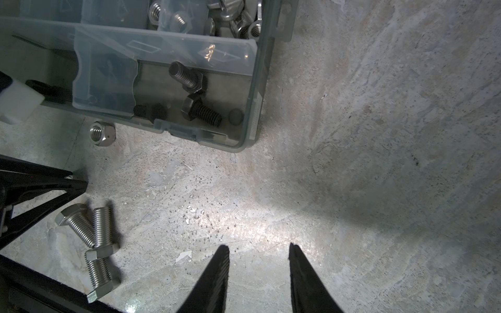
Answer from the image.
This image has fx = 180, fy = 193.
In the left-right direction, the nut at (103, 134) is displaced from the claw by 16.7 centimetres left.
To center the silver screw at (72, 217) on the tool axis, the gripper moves 20.7 centimetres left and 6.1 centimetres down.
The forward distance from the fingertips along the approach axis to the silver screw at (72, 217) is 8.7 centimetres.
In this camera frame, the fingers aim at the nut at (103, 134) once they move up.
